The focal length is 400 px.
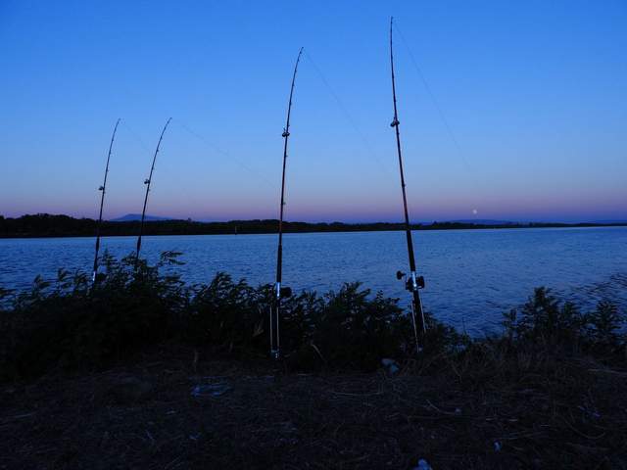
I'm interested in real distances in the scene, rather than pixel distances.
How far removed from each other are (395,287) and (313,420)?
50.8 feet

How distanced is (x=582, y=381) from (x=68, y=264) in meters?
33.2

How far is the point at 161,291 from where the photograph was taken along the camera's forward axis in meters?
6.44

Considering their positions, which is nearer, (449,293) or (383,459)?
(383,459)

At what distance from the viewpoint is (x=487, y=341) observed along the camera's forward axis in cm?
625

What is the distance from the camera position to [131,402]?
4090 mm

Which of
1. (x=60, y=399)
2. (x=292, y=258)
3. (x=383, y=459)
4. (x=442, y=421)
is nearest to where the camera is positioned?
(x=383, y=459)

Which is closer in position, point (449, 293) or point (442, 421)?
point (442, 421)

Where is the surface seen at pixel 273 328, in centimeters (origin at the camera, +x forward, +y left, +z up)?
(604, 61, -143)

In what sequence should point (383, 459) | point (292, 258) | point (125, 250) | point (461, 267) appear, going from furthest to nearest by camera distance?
1. point (125, 250)
2. point (292, 258)
3. point (461, 267)
4. point (383, 459)

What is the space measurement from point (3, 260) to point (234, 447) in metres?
36.8

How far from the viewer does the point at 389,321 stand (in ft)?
21.7

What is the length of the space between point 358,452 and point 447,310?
38.5ft

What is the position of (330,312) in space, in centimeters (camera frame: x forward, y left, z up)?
(580, -25, -114)

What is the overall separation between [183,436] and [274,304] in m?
2.87

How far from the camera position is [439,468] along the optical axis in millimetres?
2891

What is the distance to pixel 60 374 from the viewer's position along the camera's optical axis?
16.3ft

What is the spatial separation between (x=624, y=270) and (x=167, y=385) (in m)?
28.5

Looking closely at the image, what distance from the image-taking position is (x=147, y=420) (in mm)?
3639

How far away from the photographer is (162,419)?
12.0 ft

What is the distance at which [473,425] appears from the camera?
136 inches

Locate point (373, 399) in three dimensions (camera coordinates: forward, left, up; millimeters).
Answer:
(4035, -615, -1686)
